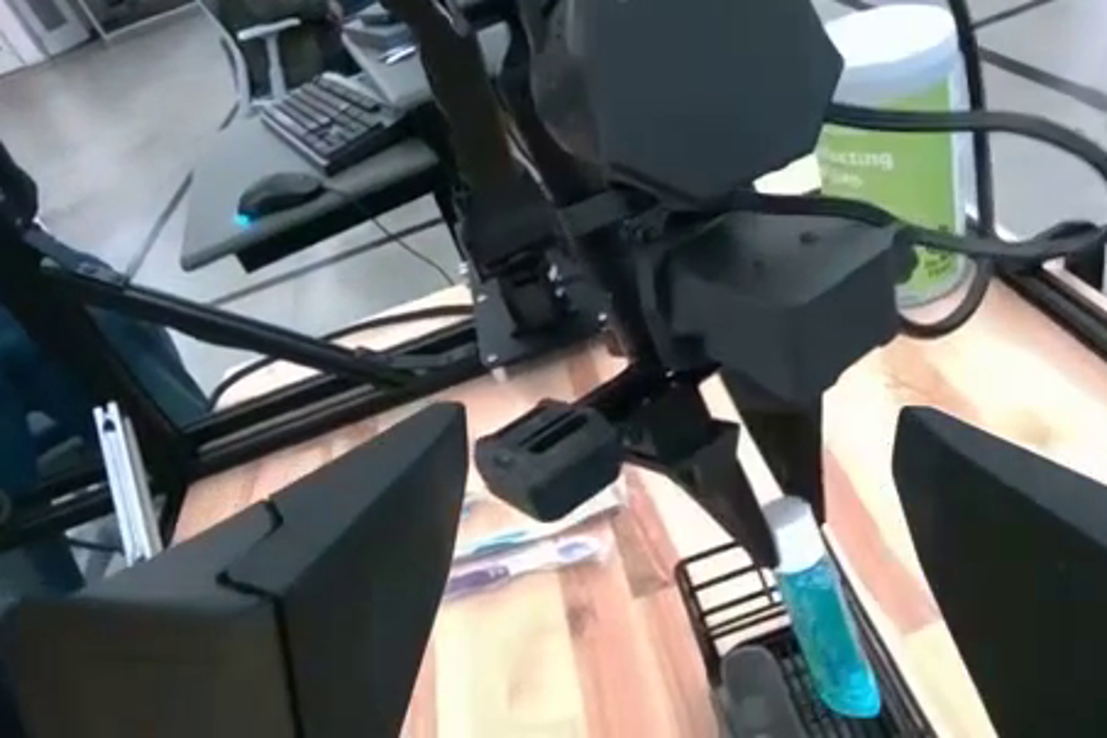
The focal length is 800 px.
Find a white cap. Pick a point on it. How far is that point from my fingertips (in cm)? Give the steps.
Where the fingertips would meet: at (683, 437), depth ≈ 10.9 cm
White cap: at (792, 526), depth ≈ 29.9 cm
Ahead = object depth − fingertip depth = 29.9 − 10.9 = 19.0 cm
Right of the fingertips ≈ 6.0 cm
Down from the fingertips ≈ 6.6 cm
Distance = √(ahead² + right² + down²) = √(19.0² + 6.0² + 6.6²) = 21.0 cm
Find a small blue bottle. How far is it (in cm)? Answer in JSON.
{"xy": [805, 575], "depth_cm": 29.9}
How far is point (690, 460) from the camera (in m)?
0.266
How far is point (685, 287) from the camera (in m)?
0.241
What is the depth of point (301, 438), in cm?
72.8
